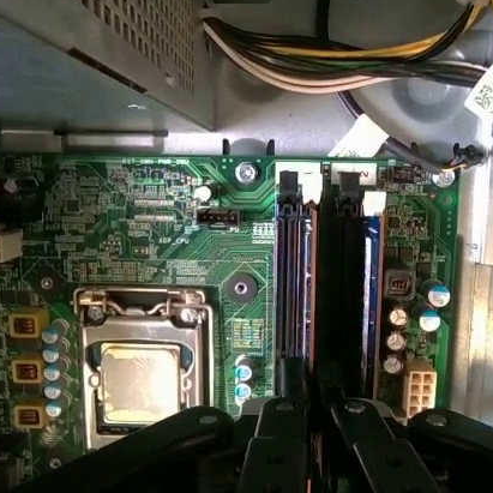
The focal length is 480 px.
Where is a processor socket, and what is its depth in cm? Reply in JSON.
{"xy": [145, 337], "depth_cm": 17.9}
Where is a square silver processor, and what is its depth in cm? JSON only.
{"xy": [140, 373], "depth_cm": 18.1}
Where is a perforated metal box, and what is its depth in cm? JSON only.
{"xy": [92, 14], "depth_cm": 6.5}
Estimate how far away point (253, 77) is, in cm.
17.9
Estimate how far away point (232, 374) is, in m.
0.19
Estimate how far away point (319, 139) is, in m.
0.18
